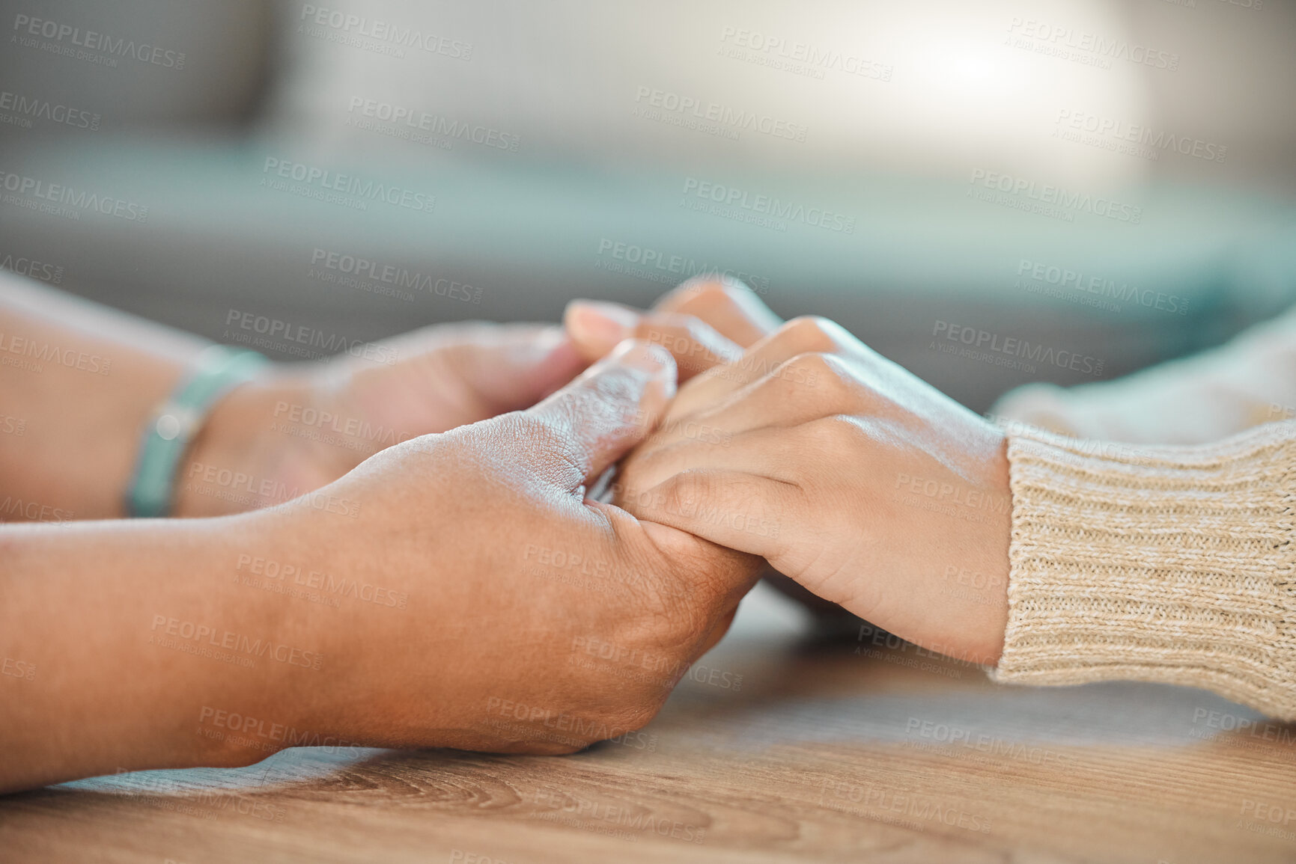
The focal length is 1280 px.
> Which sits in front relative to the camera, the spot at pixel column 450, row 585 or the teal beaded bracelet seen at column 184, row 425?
the spot at pixel column 450, row 585
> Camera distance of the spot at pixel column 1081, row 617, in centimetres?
~26.0 centimetres
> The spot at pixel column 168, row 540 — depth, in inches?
~8.9 inches
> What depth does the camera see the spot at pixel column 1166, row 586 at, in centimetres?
~26.2 centimetres
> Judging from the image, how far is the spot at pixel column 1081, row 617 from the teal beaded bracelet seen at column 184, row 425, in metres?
~0.270 metres
